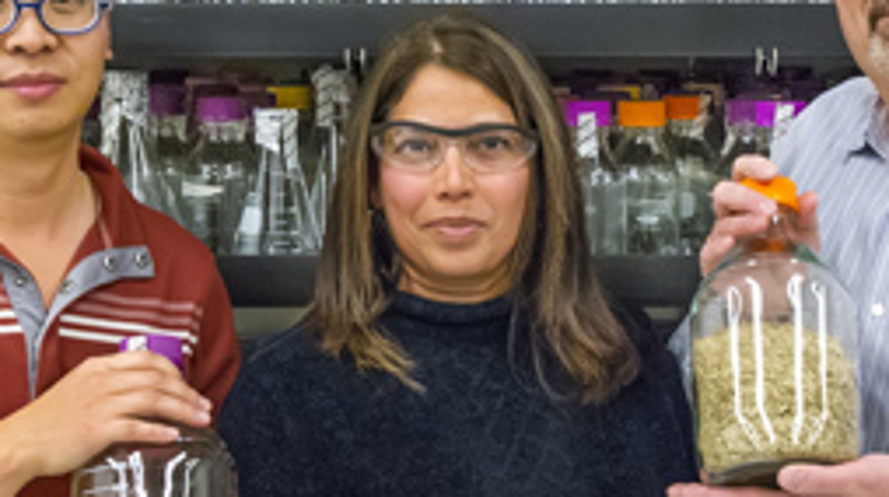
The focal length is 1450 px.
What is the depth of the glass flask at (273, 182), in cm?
181.1
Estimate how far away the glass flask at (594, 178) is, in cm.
182.9
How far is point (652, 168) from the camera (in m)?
1.842
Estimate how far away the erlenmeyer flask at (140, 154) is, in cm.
180.9
